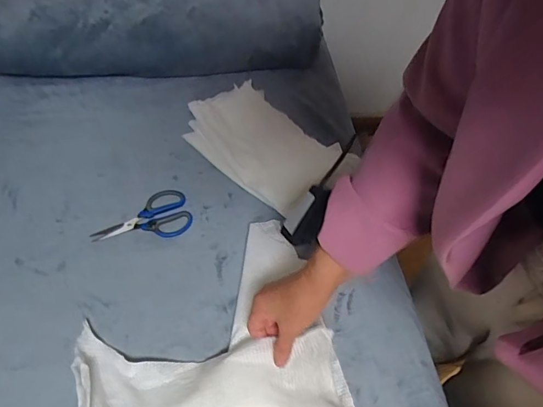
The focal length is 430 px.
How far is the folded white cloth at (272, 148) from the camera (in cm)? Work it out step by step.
Edge pixels: (196, 101), (315, 185)
True size across the view: about 24.0 cm
Size in pixels = sqrt((315 - 196)^2 + (185 - 101)^2) = 146 px
Depth = focal length * true size / size in pixels = 430 * 24.0 / 146 = 70.7 cm
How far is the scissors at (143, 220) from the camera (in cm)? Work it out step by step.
Edge pixels: (90, 238), (186, 202)
True size across the view: about 15.4 cm
Size in pixels = sqrt((186 - 90)^2 + (238 - 202)^2) = 103 px
Depth = focal length * true size / size in pixels = 430 * 15.4 / 103 = 64.3 cm
